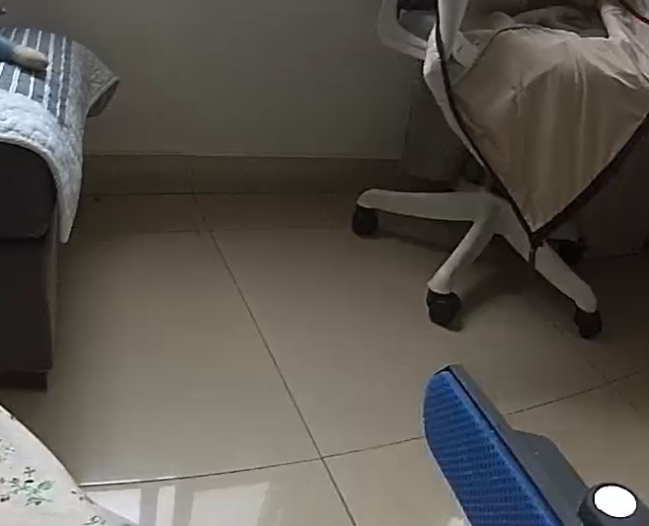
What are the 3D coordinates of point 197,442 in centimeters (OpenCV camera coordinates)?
(-15.2, 22.8, 73.6)

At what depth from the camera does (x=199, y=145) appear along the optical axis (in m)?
1.291

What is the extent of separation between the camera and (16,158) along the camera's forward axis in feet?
1.754

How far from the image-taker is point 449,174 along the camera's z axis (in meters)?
1.476

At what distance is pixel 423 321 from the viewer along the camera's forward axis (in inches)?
42.50

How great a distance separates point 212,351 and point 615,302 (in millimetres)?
919

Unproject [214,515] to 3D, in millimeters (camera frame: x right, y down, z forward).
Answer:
(-112, 291, 650)

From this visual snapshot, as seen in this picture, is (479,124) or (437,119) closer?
(479,124)

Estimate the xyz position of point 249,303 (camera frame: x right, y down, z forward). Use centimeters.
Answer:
(-12.4, 6.8, 101.6)

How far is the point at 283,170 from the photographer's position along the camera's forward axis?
1393 mm

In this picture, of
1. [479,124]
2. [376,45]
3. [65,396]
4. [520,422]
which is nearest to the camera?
[65,396]

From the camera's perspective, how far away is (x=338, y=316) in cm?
103.8

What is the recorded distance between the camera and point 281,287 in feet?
3.530

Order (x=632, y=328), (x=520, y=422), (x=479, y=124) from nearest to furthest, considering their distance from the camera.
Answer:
1. (x=479, y=124)
2. (x=520, y=422)
3. (x=632, y=328)

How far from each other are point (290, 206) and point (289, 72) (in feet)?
0.974

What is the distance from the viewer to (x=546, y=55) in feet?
2.640

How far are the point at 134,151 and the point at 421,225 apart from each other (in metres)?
0.652

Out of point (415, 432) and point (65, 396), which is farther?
point (415, 432)

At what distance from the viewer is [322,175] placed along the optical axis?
4.728ft

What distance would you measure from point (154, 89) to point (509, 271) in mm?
849

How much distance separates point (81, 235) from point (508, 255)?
92.3 centimetres

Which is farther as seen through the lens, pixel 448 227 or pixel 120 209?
pixel 448 227

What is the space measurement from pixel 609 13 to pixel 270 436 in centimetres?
89.0
